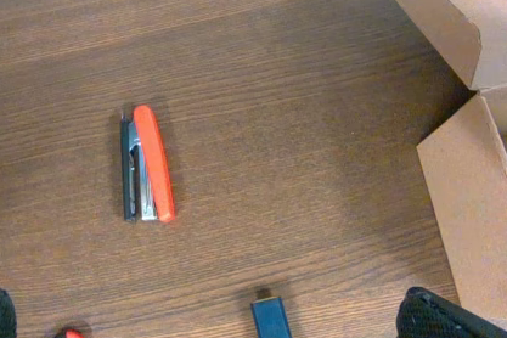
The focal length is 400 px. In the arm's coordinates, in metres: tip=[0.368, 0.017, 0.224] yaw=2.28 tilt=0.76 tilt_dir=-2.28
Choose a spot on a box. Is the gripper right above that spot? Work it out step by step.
Box: pixel (499, 4)
Spot straight below the gripper: (247, 294)
Offset right in the picture ≈ 0.180 m
Offset up in the picture ≈ 0.194 m
Picture right, in the arm's axes = (cos(yaw), sin(yaw)) = (cos(2.28), sin(2.28)) = (-0.651, 0.759)
Picture up, in the arm's axes = (-sin(yaw), cos(yaw)) = (-0.759, -0.651)
Move = offset right · picture right + offset up · picture up = 0.180 · (-0.651, 0.759) + 0.194 · (-0.759, -0.651) = (-0.264, 0.010) m
New position = tip + move = (0.368, 0.017) + (-0.264, 0.010) = (0.104, 0.027) m
Distance to move = √((-0.264)² + 0.010²) = 0.264 m
Lined up (within 0.02 m)? 0.264 ≥ 0.02, so no
